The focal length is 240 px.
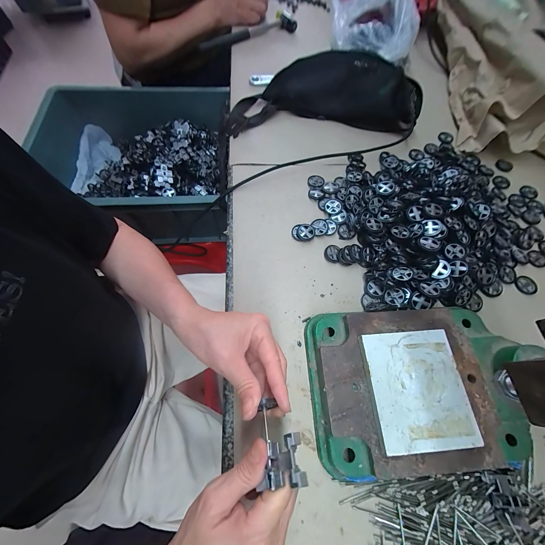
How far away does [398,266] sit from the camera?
13.11 inches

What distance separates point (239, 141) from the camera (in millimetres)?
437

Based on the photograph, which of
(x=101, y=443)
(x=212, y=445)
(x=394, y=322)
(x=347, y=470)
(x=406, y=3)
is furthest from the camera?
(x=406, y=3)

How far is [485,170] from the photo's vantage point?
0.43 m

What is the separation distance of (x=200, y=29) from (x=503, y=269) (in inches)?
31.78

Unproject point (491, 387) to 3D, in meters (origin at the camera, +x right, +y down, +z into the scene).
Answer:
(0.230, 0.121, 0.252)

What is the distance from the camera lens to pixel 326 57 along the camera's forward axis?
411 millimetres

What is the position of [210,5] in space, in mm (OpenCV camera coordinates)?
(-145, -629, 566)

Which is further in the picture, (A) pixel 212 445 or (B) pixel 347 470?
(A) pixel 212 445

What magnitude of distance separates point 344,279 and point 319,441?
0.20 m

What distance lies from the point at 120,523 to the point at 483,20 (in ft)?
3.52

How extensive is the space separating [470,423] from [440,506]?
0.09m

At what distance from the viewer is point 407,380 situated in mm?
241

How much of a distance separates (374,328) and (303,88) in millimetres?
447

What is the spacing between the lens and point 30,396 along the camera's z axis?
24.0cm

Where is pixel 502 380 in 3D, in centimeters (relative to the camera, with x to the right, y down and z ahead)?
(14.9, 6.9, 15.5)

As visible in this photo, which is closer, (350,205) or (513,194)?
(350,205)

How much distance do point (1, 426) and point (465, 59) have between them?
90.5 cm

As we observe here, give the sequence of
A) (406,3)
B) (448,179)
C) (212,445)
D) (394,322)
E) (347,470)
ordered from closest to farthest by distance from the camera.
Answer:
1. (347,470)
2. (394,322)
3. (448,179)
4. (212,445)
5. (406,3)

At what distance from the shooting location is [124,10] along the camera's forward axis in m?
0.49

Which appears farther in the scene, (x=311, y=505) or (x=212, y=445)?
(x=212, y=445)

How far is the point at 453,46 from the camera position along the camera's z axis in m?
0.51

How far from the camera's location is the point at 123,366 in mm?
334
